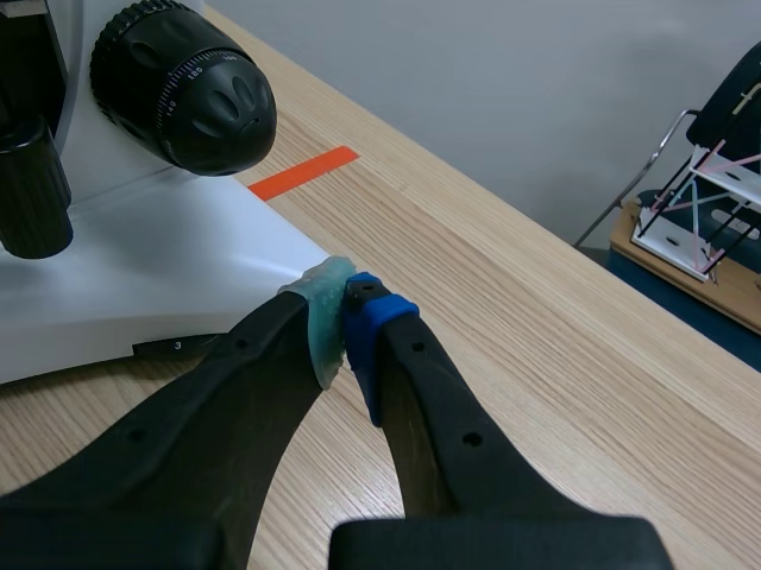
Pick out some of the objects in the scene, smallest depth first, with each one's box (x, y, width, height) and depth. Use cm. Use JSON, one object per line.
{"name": "white microscope", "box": [0, 0, 326, 382], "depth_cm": 20.9}
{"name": "orange tape strip", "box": [249, 146, 110, 55], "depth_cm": 35.3}
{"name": "black chair", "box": [574, 43, 187, 205], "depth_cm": 77.8}

